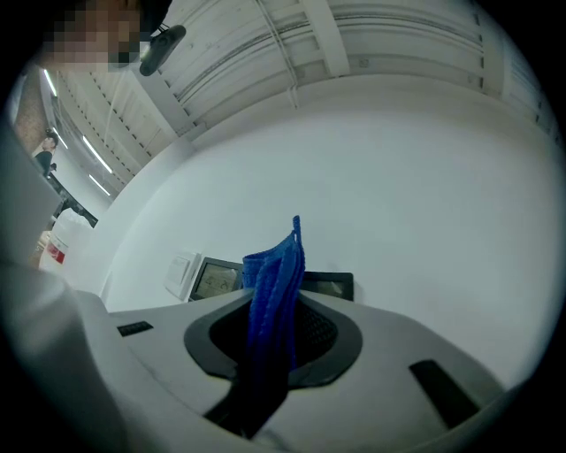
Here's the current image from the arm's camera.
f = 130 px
[INFO] depth to the surface at (x=192, y=300): 151 millimeters
[INFO] deeper of the surface at (x=172, y=292) and the surface at (x=345, y=237): the surface at (x=172, y=292)
[INFO] closest between the surface at (x=287, y=151) and the surface at (x=192, y=117): the surface at (x=287, y=151)
[INFO] distance from camera to the surface at (x=300, y=129): 384 millimeters
[INFO] the surface at (x=336, y=148) camera distance: 247 millimeters
